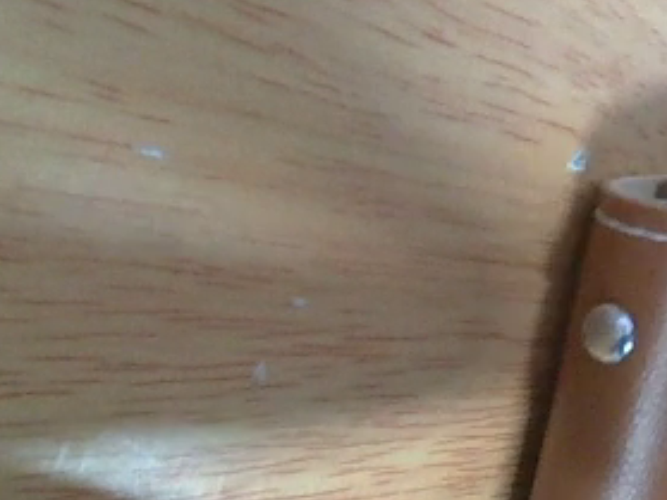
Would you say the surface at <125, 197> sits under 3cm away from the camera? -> no
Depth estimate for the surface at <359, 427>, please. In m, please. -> 0.099m
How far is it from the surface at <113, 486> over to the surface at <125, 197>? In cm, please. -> 2.6cm
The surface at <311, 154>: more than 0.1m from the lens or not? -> no
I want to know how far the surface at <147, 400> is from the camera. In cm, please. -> 8.1cm
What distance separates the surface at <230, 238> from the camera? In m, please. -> 0.080m
